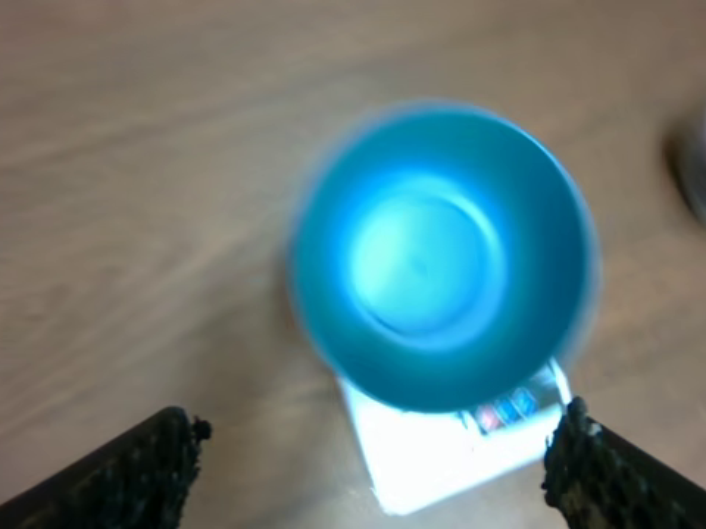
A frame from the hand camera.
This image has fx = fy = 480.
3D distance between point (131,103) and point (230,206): 10.2cm
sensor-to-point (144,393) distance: 33.2cm
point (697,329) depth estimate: 37.5cm
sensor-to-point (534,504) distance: 34.8cm
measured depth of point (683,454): 36.3cm
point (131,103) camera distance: 35.2cm
